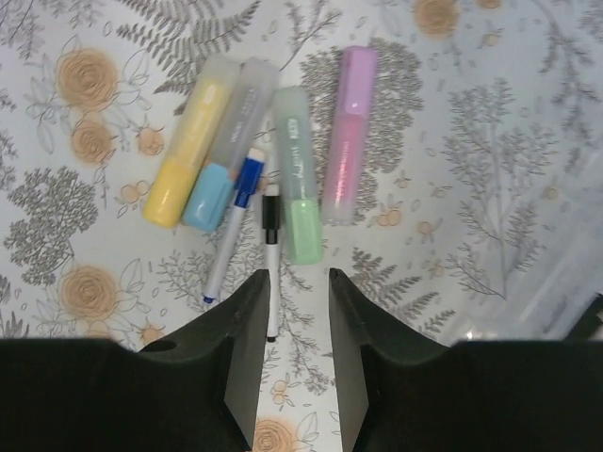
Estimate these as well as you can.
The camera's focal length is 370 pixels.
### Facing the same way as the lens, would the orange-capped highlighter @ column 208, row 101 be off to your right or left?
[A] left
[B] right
[A] left

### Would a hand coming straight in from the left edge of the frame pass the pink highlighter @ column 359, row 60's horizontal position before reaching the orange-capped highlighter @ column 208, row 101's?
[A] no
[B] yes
[A] no

